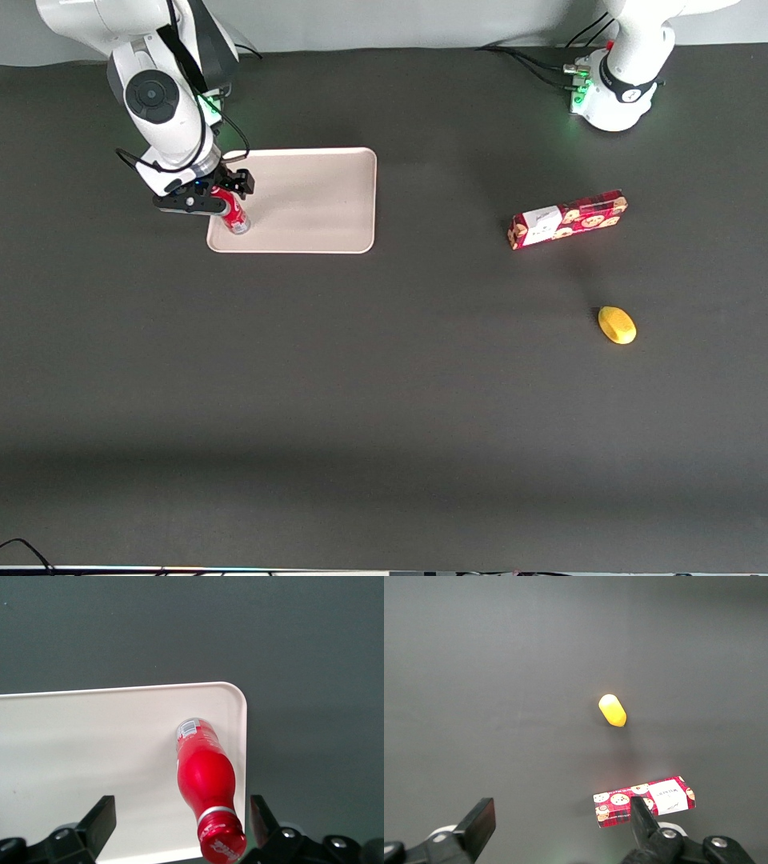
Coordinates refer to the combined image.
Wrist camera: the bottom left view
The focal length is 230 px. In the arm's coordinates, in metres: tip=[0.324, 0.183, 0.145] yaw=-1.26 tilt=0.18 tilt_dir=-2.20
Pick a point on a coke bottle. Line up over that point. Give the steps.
Coke bottle: pixel (206, 784)
Where the gripper would land: (177, 771)
Gap right in the image ≈ 0.020 m
Gap up in the image ≈ 0.003 m
Image right, in the arm's axes = (cos(yaw), sin(yaw)) = (cos(-1.26), sin(-1.26)) = (0.306, -0.952)
Image up, in the arm's axes = (-sin(yaw), cos(yaw)) = (0.952, 0.306)
Move = gap right · image right + gap up · image up = 0.020 · (0.306, -0.952) + 0.003 · (0.952, 0.306) = (0.009, -0.018) m
Goal = tip + move = (0.324, 0.183) + (0.009, -0.018) = (0.333, 0.165) m
Length of the move = √(0.009² + (-0.018)²) = 0.02012 m
Lined up already (within 0.02 m)? 0.02012 ≥ 0.02, so no
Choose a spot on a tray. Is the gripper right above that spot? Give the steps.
Tray: pixel (90, 756)
Where the gripper would land: (177, 771)
Gap right in the image ≈ -0.109 m
Gap up in the image ≈ -0.029 m, after correcting for the viewing angle (in raw pixels, the point is above the landing spot)
Image right, in the arm's axes = (cos(yaw), sin(yaw)) = (cos(-1.26), sin(-1.26)) = (0.306, -0.952)
Image up, in the arm's axes = (-sin(yaw), cos(yaw)) = (0.952, 0.306)
Move = gap right · image right + gap up · image up = -0.109 · (0.306, -0.952) + (-0.029) · (0.952, 0.306) = (-0.061, 0.095) m
Goal = tip + move = (0.324, 0.183) + (-0.061, 0.095) = (0.263, 0.278) m
Length of the move = √((-0.061)² + 0.095²) = 0.113 m
Lined up (within 0.02 m)? 0.113 ≥ 0.02, so no
